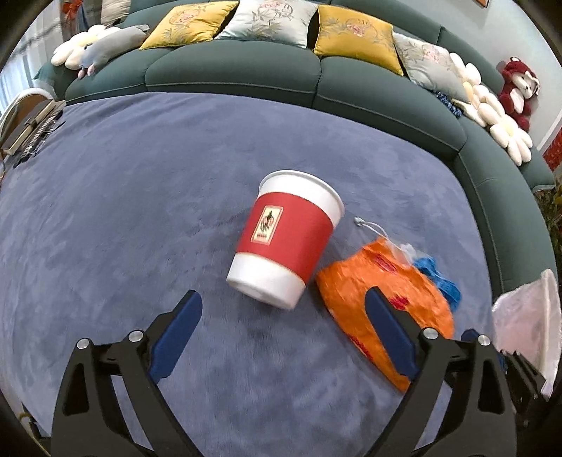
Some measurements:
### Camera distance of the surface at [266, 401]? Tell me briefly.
From the viewpoint of this photo, the surface at [266, 401] is 4.9 inches away.

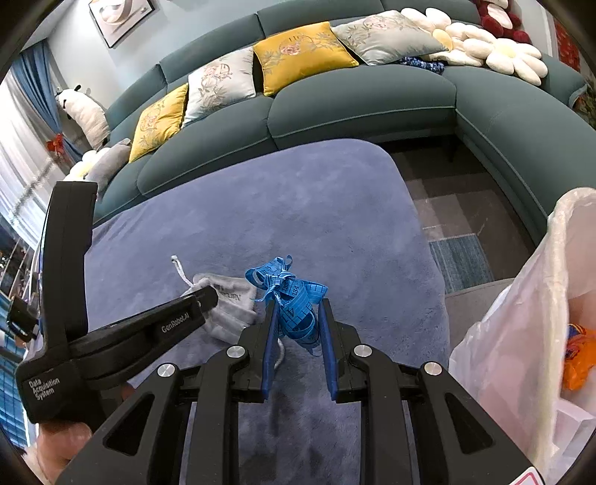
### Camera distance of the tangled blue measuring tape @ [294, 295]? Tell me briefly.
From the viewpoint of this photo, the tangled blue measuring tape @ [294, 295] is 5.1 inches away.

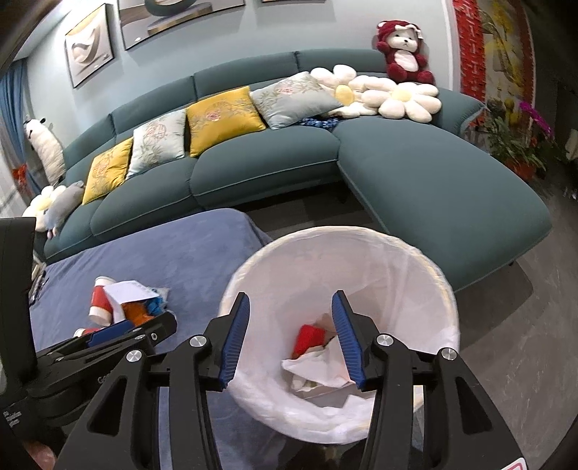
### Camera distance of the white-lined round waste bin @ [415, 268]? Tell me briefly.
From the viewpoint of this photo, the white-lined round waste bin @ [415, 268] is 9.5 inches away.

